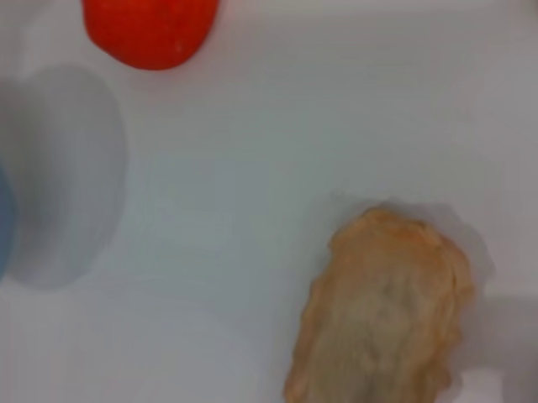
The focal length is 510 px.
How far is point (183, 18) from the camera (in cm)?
27.0
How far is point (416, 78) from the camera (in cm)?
23.8
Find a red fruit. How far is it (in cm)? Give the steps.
Pixel: (148, 34)
Endpoints: (88, 34), (207, 34)
Apparent size = 207 - 88 = 119 px
True size ~ 6.3 cm
Distance from the camera = focal length * true size / apparent size = 510 * 6.3 / 119 = 27.0 cm
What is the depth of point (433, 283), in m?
0.20
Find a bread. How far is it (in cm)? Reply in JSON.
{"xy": [408, 315], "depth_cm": 19.6}
